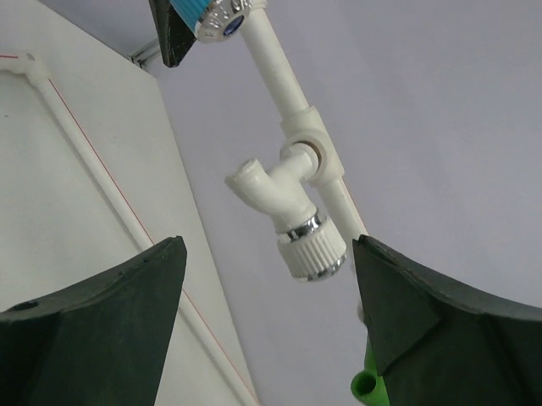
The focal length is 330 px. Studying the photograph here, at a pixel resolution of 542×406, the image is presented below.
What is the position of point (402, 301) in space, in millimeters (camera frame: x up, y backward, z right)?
(-28, -97, 39)

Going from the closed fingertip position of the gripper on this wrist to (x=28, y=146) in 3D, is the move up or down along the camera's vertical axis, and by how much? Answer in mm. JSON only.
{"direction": "up", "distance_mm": 104}

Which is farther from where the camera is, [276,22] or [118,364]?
[276,22]

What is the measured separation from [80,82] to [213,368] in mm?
603

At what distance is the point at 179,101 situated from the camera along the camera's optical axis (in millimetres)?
889

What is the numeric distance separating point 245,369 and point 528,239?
2.044ft

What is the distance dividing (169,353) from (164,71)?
73.3cm

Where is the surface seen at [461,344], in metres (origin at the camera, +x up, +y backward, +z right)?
(-0.028, -0.068, 0.039)

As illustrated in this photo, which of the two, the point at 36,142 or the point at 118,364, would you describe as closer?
the point at 118,364

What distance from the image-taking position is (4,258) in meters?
0.38

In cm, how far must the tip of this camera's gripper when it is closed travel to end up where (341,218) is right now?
15.9

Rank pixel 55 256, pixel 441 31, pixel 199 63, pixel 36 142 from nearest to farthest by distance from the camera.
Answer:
pixel 55 256
pixel 36 142
pixel 441 31
pixel 199 63

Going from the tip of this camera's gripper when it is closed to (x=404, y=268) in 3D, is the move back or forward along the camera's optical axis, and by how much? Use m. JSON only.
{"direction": "back", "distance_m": 0.046}

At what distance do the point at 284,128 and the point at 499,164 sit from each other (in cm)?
53.8

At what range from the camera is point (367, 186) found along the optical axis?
70.0cm

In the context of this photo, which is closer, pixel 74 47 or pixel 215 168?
pixel 74 47

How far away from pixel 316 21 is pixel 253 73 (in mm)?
188

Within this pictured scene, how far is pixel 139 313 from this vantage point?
0.10 metres

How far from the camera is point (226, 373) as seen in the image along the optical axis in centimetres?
63.9

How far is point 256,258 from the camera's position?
2.544 ft

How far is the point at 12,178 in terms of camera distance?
1.399 feet

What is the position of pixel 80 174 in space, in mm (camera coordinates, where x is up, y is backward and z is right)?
(53, -531, -309)

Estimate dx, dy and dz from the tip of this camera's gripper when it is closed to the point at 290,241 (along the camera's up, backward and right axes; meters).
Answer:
(-0.002, -0.042, 0.012)

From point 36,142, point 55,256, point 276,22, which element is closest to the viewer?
point 55,256

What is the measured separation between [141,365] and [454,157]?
69.2 centimetres

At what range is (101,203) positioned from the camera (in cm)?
54.6

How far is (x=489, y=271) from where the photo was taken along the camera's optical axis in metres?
0.61
